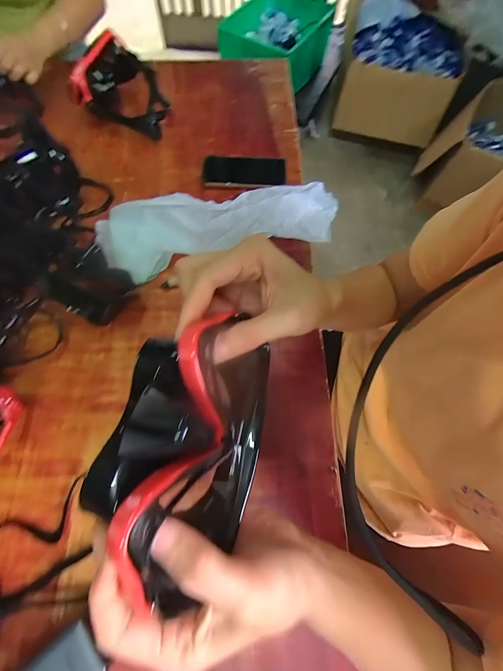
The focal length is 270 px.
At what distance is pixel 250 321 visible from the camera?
172 millimetres

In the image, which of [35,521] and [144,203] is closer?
[35,521]

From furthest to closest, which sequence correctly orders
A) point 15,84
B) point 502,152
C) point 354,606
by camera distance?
point 502,152
point 15,84
point 354,606

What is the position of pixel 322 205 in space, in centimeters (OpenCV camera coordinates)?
(12.6, -23.3, 49.0)

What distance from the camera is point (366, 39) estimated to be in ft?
4.415

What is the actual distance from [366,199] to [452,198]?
48.0cm

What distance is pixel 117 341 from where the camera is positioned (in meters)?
0.400

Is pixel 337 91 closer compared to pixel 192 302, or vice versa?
pixel 192 302

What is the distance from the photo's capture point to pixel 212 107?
0.607m

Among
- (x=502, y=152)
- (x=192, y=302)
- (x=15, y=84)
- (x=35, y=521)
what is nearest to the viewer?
(x=192, y=302)

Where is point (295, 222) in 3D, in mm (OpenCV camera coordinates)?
(75, -193, 466)

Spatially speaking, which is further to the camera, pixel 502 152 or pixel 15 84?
pixel 502 152

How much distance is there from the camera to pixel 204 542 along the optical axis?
0.133m

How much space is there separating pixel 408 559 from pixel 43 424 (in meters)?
0.530

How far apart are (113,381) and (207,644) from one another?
309 mm

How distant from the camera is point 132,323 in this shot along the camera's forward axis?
41.1 cm

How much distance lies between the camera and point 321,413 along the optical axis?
37.3 centimetres

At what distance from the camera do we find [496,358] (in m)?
0.212

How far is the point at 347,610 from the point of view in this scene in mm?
182

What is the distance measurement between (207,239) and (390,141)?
164.1cm

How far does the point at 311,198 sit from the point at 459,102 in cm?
153.1

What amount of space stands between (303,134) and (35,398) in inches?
70.98

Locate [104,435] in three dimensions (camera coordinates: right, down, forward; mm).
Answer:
(-194, 131, 357)
